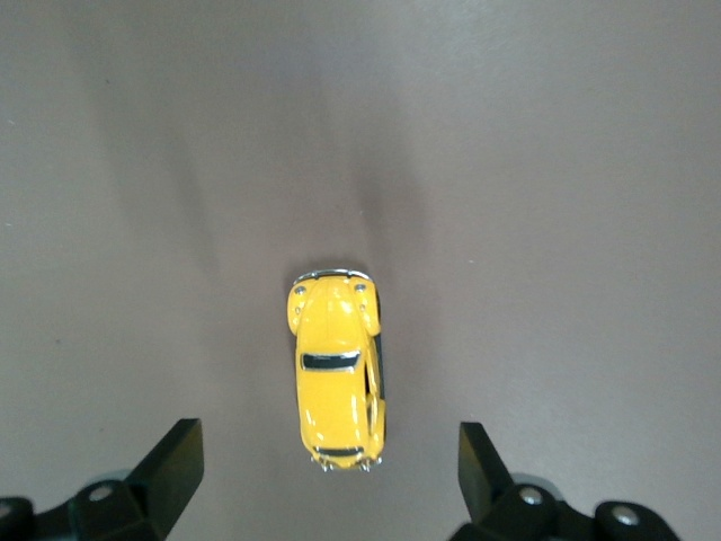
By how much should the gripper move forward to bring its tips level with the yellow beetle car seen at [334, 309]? 5.1 cm
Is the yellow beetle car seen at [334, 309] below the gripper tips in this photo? no
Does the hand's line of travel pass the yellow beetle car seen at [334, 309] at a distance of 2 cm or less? no
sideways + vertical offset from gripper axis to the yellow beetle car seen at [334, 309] 0.3 cm to the left, 3.6 cm up
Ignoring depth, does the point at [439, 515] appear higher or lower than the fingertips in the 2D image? lower
